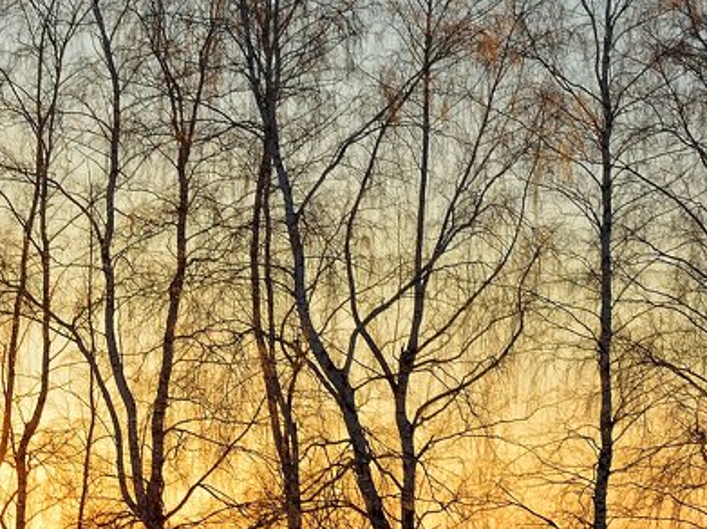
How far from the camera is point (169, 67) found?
21556 millimetres

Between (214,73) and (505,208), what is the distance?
4250mm

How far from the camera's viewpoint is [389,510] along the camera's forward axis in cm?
2160

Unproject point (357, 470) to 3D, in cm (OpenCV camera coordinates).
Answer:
(3, 259, 2091)

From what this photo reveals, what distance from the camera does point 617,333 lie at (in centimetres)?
2200

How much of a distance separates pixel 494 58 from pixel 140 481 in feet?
23.7

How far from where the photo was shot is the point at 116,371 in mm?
21395

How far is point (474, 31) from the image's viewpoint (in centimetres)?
2208

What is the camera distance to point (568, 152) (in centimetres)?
2199

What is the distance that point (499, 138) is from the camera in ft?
72.9

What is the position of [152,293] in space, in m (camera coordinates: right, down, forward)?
(-2.65, 0.38, 21.73)

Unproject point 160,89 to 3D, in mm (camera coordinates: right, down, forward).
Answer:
(-2540, -2300, 21623)

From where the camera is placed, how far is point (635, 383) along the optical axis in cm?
2186

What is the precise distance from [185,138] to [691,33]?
6.74 metres

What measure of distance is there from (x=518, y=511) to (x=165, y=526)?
4.58 m

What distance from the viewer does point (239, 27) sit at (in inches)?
850
